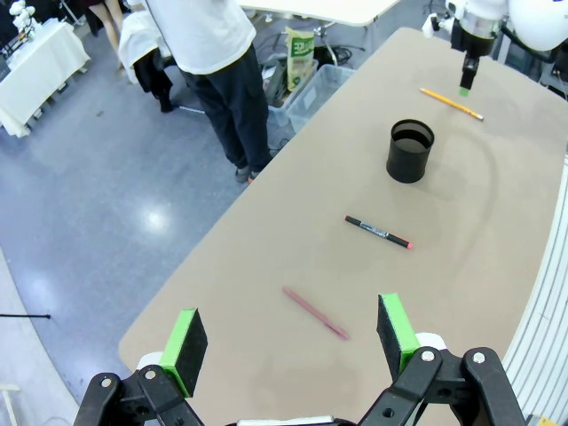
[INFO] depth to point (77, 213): 200 cm
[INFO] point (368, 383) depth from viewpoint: 46 cm
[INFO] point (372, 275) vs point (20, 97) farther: point (20, 97)
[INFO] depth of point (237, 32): 99 cm
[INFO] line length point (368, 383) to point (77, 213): 227 cm
